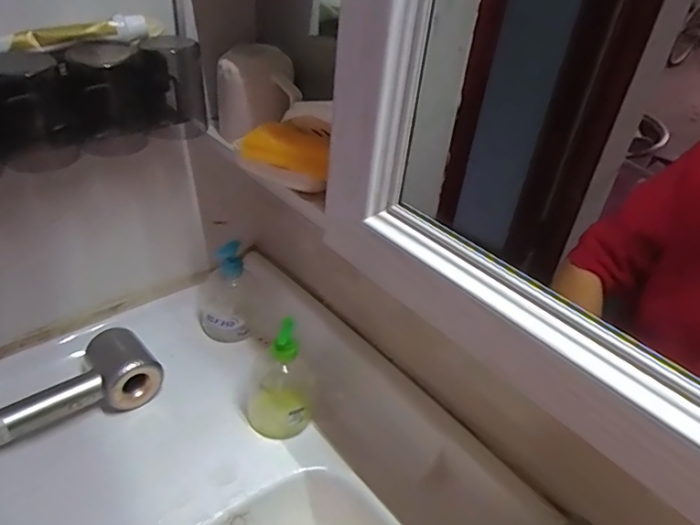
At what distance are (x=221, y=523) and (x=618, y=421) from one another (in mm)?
463

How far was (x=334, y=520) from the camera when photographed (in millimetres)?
621

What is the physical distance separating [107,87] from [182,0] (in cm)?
14.6

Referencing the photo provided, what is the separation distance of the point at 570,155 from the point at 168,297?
1462 mm

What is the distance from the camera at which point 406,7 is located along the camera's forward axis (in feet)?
1.08

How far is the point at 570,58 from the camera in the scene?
1591 millimetres

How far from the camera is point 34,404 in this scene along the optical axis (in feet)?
1.96

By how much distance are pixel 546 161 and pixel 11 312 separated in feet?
5.43

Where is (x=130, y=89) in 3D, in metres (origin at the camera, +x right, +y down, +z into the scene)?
(-0.239, -0.188, 0.552)

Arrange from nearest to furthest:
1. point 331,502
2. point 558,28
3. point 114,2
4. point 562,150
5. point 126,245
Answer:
point 331,502
point 126,245
point 114,2
point 558,28
point 562,150

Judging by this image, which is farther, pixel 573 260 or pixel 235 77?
pixel 573 260

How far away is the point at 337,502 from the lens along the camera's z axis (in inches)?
24.55

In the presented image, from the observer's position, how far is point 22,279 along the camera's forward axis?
0.64 meters

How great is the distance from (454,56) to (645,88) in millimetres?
1003

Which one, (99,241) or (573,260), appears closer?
(99,241)

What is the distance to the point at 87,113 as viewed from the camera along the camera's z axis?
541 millimetres

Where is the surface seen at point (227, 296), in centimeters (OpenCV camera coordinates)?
(-18.4, 5.1, 77.0)

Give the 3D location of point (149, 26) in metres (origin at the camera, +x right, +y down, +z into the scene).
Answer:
(-0.216, -0.253, 0.547)

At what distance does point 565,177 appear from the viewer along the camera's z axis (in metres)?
1.83

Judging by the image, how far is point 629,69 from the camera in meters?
1.57

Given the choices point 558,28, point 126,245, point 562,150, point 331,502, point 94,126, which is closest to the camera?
point 94,126

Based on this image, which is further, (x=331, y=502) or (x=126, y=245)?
(x=126, y=245)

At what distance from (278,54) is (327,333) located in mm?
455
